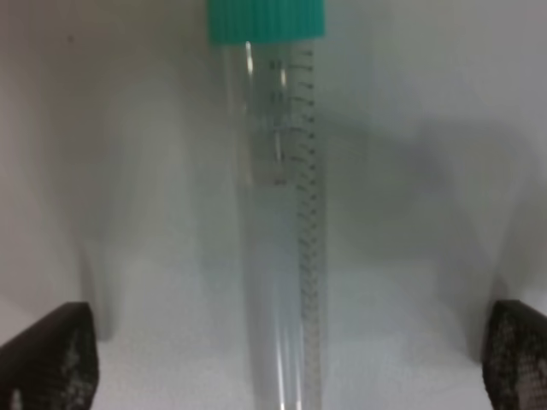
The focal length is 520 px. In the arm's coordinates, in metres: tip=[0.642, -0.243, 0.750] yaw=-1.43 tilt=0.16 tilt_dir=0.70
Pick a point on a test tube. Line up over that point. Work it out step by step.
Test tube: at (279, 214)
Spot straight below the gripper: (287, 306)
Gap right in the picture ≈ -0.003 m
Gap up in the picture ≈ 0.025 m
Picture right, in the arm's axes = (cos(yaw), sin(yaw)) = (cos(-1.43), sin(-1.43)) = (0.140, -0.990)
Picture up, in the arm's axes = (-sin(yaw), cos(yaw)) = (0.990, 0.140)
Move = gap right × picture right + gap up × picture up = -0.003 × (0.140, -0.990) + 0.025 × (0.990, 0.140) = (0.024, 0.006) m
New position = tip + move = (0.642, -0.243) + (0.024, 0.006) = (0.666, -0.237) m
Distance to move = √(0.024² + 0.006²) = 0.025 m
Lined up to begin with (within 0.02 m)? 0.025 ≥ 0.02, so no
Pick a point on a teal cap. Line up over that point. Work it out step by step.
Teal cap: at (266, 18)
Spot straight below the gripper: (287, 306)
Gap right in the picture ≈ -0.005 m
Gap up in the picture ≈ 0.069 m
Picture right, in the arm's axes = (cos(yaw), sin(yaw)) = (cos(-1.43), sin(-1.43)) = (0.140, -0.990)
Picture up, in the arm's axes = (-sin(yaw), cos(yaw)) = (0.990, 0.140)
Move = gap right × picture right + gap up × picture up = -0.005 × (0.140, -0.990) + 0.069 × (0.990, 0.140) = (0.068, 0.015) m
New position = tip + move = (0.642, -0.243) + (0.068, 0.015) = (0.710, -0.228) m
Distance to move = √(0.068² + 0.015²) = 0.070 m
Lined up to begin with (within 0.02 m)? 0.070 ≥ 0.02, so no
